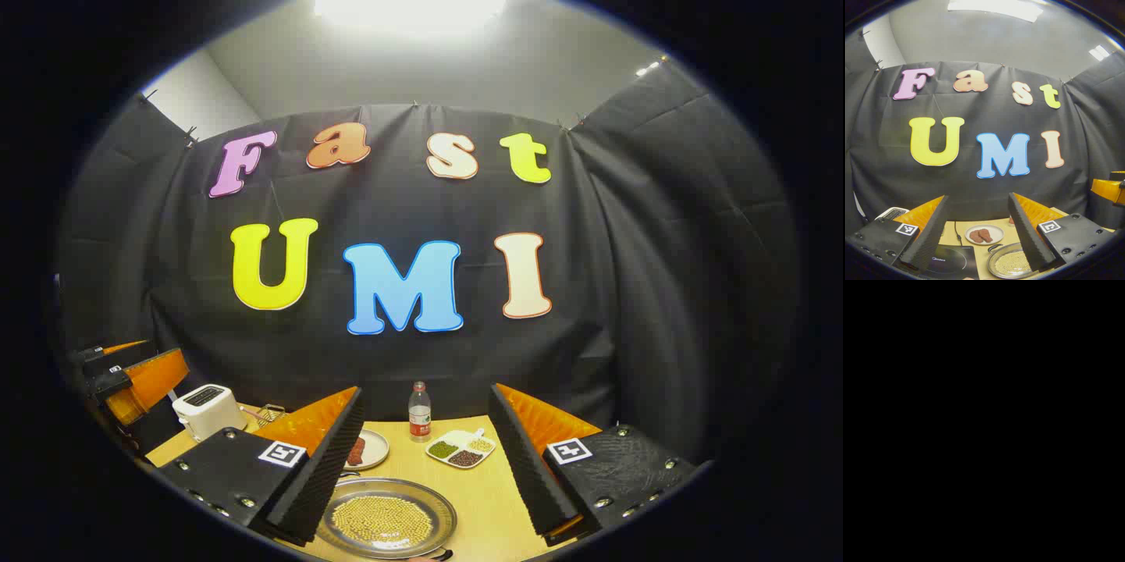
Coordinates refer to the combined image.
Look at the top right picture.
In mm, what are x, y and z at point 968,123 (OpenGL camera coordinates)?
(-94, 103, -690)

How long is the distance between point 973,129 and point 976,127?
0.024 m

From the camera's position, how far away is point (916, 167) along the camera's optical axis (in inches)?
22.67

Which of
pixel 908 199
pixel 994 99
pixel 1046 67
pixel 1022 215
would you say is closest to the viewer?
pixel 1022 215

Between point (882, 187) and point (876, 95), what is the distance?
75.8 cm

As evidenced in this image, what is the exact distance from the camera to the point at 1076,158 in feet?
2.526

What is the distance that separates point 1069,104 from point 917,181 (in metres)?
1.322

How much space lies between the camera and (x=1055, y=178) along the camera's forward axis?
0.717 metres

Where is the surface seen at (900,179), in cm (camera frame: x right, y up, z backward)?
(-46.4, -25.0, -54.6)

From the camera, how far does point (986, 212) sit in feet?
2.077

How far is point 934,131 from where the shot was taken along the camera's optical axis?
0.646 m

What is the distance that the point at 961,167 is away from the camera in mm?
628

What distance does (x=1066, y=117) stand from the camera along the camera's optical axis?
861mm

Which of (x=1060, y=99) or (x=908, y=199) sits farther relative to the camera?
(x=1060, y=99)

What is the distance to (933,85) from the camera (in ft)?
2.369

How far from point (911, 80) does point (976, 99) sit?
53.4cm

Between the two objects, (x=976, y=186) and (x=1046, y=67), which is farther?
(x=1046, y=67)
